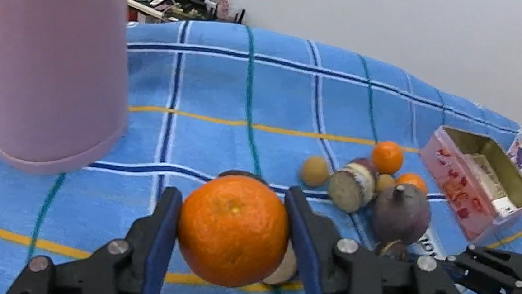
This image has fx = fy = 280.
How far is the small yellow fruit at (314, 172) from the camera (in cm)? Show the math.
True size ≈ 2.6 cm
Opposite edges: (308, 186), (322, 157)
Size in the image = √((322 − 308)² + (186 − 157)²) = 32 px
Depth = focal length × true size ÷ size in the image = 280 × 2.6 ÷ 32 = 22.8 cm
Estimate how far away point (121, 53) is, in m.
0.192
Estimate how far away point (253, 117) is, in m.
0.278
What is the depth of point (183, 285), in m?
0.136
